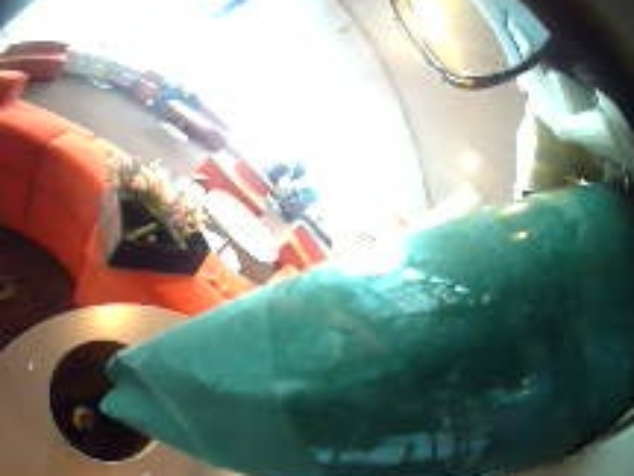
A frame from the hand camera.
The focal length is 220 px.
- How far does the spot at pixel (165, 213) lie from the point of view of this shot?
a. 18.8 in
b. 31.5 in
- b.
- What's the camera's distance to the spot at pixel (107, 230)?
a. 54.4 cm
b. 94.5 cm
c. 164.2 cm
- a.
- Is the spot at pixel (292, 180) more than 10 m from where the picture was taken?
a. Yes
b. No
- b.
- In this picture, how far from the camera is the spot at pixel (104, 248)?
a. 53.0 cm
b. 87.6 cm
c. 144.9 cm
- a.
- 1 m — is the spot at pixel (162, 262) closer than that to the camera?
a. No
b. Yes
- b.
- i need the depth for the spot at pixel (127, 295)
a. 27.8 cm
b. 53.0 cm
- b.
